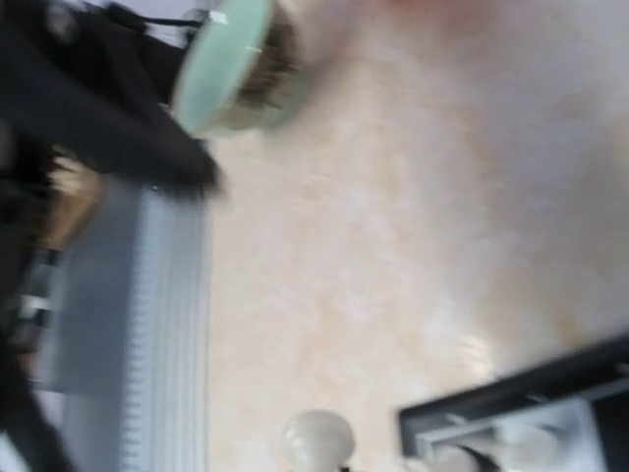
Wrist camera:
How far away does pixel 510,412 sit from the point where this was shot? Tell me briefly.
It's roughly 6.2 in from the lens.
How far away does pixel 275,141 sit from the point where this was shot? Tell me briefly.
It's roughly 14.3 in from the lens.
How far away does pixel 304,289 sit from the point where this was shot? Tell me briefly.
It's roughly 11.3 in from the lens.
How far away does pixel 19,393 sit from the point where this was shot? Tell me briefly.
It's roughly 5.0 in from the lens.
How far away does pixel 401,423 sit from the point where this was shot? Tell me briefly.
It's roughly 7.5 in from the lens.
How far away does pixel 566,251 sit from the point where this was shot? Tell me briefly.
It's roughly 6.9 in from the lens.
What's the camera depth reading for pixel 334,382? Tell me briefly.
It's 9.7 in away.
Next, the distance between pixel 19,393 and pixel 566,251. Tell me briefly.
Approximately 7.4 in.
